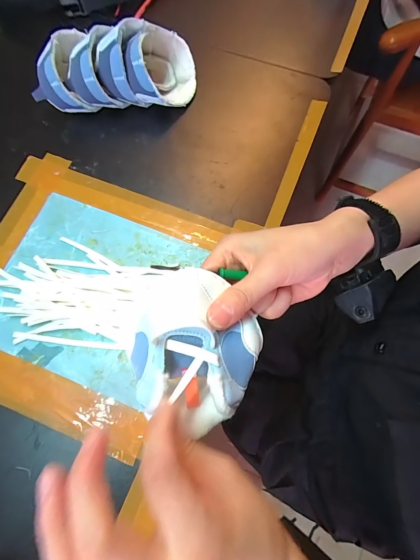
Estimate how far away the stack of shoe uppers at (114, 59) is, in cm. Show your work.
Edges: (36, 70), (194, 61)
Actual span: about 22.0 cm
Span in pixels = sqrt((194 - 36)^2 + (70 - 61)^2) = 158 px
Focal length: about 280 px
Distance = focal length * actual span / span in pixels = 280 * 22.0 / 158 = 39.0 cm
